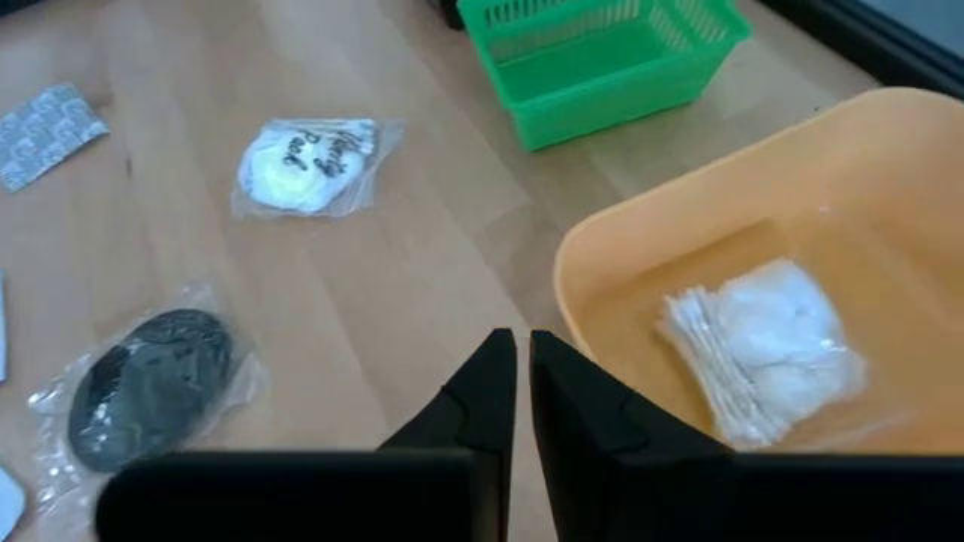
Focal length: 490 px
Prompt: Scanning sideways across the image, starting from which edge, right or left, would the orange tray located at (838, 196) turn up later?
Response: left

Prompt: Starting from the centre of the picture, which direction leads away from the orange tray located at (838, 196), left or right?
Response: left

